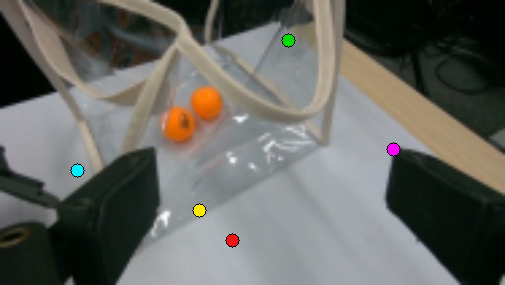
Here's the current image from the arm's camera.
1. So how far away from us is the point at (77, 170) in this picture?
Approx. 11.9 inches
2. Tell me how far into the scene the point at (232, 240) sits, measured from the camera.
Approx. 10.1 inches
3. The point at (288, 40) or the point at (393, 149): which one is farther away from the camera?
The point at (393, 149)
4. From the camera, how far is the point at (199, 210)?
Approx. 10.8 inches
